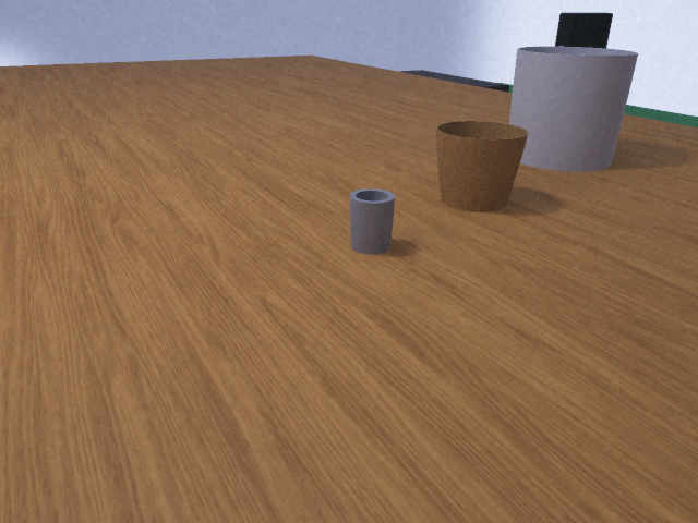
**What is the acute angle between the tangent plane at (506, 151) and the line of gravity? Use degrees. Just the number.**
7

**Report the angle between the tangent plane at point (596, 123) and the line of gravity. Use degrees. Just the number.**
2

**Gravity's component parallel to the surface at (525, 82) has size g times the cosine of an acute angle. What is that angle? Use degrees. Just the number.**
1

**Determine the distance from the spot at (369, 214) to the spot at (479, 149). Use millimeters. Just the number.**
126

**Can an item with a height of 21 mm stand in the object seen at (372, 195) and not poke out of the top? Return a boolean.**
True

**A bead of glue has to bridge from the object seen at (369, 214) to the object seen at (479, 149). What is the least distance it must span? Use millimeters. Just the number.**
91

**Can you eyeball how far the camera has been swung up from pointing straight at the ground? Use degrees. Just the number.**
65

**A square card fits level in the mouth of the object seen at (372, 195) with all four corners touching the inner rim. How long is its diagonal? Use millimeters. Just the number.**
23

